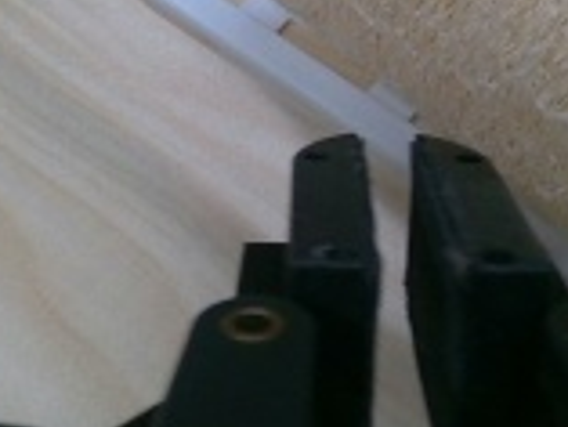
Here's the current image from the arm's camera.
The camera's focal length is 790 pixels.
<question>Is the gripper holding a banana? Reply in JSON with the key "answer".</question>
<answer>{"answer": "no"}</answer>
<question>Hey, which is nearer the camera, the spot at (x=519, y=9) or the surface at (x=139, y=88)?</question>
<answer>the spot at (x=519, y=9)</answer>
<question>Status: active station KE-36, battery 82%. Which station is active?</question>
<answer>The active station is KE-36.</answer>
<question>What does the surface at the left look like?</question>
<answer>Pale wood grain</answer>
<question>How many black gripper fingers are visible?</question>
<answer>Two black gripper fingers are visible.</answer>
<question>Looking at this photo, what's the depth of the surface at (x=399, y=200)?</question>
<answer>0.139m</answer>
